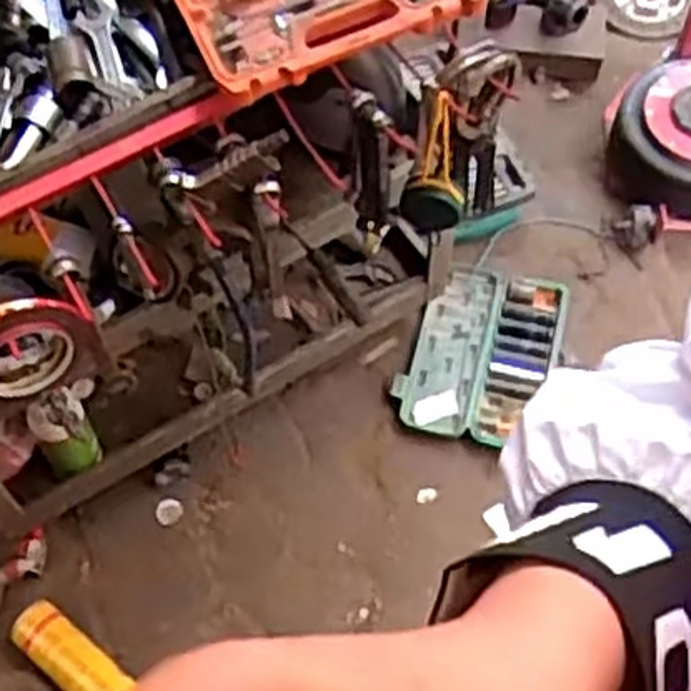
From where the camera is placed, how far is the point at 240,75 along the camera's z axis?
0.880 m

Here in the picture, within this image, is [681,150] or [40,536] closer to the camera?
[40,536]

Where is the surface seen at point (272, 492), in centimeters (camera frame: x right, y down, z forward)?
(-10.4, 20.5, 152.6)

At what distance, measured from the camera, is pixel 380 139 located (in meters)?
0.966

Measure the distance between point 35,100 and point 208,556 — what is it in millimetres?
757

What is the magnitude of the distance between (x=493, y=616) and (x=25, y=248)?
98.9cm

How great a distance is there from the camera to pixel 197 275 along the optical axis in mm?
1082

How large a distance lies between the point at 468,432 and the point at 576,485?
1229 mm

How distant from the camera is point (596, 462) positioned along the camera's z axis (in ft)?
1.047

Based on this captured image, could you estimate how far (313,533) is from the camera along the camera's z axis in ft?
4.944

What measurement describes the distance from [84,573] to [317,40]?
84.7cm

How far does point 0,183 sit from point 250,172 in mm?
207

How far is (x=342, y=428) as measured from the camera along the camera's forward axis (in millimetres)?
1578

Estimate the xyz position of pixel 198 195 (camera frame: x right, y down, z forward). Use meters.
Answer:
(-0.126, -0.128, 0.914)

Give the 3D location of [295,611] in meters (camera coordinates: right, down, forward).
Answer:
(-0.068, 0.357, 1.465)

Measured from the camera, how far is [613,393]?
1.167 ft

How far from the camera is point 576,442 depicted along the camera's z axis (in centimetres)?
32.4

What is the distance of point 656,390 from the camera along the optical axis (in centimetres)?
35.8

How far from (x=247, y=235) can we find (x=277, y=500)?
62.0 centimetres
